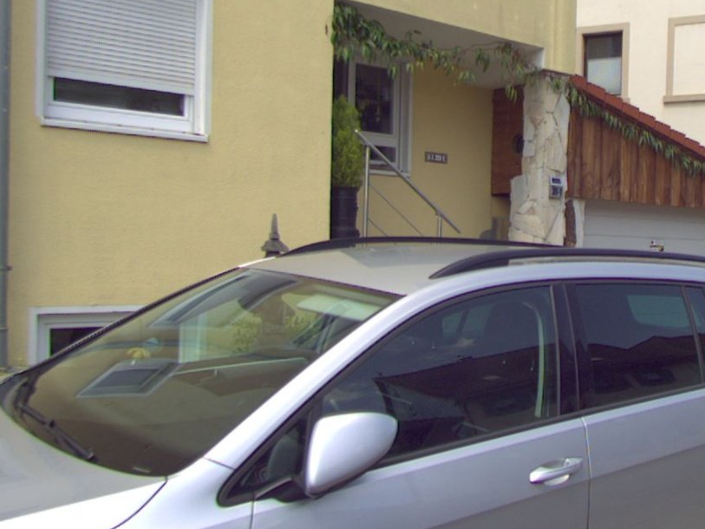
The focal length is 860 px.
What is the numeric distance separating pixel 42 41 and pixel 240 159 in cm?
166

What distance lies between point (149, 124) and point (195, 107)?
386 mm

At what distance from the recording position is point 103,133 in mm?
6825

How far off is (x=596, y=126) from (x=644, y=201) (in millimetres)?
1616

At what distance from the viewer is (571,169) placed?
9864 mm

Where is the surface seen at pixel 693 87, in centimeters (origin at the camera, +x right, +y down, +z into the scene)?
(751, -378, 1813)

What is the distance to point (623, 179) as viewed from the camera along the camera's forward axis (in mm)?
10390

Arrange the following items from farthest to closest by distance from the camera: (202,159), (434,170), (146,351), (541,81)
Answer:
(434,170)
(541,81)
(202,159)
(146,351)

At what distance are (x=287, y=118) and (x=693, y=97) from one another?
1345cm

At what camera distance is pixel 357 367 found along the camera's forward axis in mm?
3810

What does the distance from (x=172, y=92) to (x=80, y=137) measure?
0.92m

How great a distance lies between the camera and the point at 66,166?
670cm

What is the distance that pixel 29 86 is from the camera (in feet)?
21.5

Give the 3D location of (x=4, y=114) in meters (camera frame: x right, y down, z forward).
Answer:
(-2.32, -0.99, 6.30)

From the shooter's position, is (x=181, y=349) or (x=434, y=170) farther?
(x=434, y=170)

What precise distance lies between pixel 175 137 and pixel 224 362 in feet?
12.5

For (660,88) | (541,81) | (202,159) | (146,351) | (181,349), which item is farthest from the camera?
(660,88)

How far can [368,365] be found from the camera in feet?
12.7

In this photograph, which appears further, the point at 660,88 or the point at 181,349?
the point at 660,88

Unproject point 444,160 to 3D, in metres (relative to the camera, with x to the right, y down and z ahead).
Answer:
(1.11, -1.20, 10.21)

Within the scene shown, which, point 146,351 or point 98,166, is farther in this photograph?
point 98,166

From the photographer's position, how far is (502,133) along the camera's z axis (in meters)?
10.5

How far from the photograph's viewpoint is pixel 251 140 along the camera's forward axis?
7.44 m
